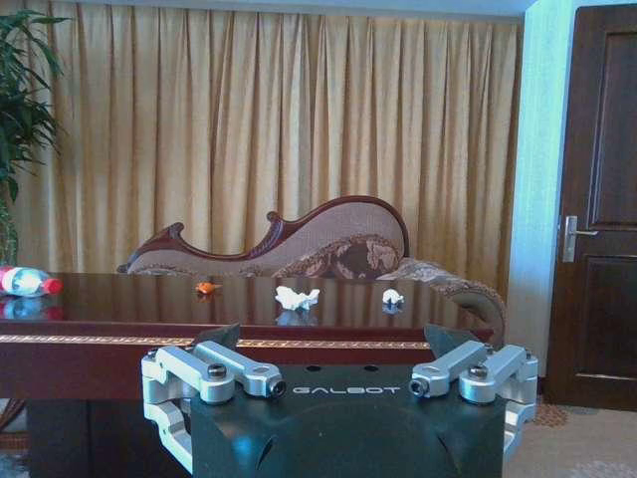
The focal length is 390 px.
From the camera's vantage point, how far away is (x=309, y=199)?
9.319 feet

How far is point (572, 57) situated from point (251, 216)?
210.5cm

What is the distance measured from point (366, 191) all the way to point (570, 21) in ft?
4.919

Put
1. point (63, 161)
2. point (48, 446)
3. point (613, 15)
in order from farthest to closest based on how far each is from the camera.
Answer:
point (63, 161), point (613, 15), point (48, 446)

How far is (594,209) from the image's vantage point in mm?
1952

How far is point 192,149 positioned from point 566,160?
7.589 ft

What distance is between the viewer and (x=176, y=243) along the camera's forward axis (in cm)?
229.1

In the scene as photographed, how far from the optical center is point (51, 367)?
702mm

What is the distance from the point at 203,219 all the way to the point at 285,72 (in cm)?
119.4

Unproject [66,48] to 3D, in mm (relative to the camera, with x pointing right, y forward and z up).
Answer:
(-1706, 2661, 1330)

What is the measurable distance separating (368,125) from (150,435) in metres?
2.375

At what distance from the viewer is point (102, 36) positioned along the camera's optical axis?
105.00 inches

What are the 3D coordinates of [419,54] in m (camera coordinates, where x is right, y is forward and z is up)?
(0.759, 2.785, 1.345)

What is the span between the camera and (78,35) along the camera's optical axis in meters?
2.658

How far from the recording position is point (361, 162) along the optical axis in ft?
9.361

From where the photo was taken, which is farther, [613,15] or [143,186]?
[143,186]

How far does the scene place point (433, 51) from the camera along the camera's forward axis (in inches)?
110.55

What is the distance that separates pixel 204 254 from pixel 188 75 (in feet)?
4.403

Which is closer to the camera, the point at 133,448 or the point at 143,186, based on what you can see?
the point at 133,448

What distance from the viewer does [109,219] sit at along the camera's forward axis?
2.797 m

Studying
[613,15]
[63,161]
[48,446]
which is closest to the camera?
[48,446]

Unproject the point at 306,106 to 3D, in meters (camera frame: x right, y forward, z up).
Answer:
(-0.056, 2.776, 0.965)

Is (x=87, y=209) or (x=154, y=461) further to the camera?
(x=87, y=209)
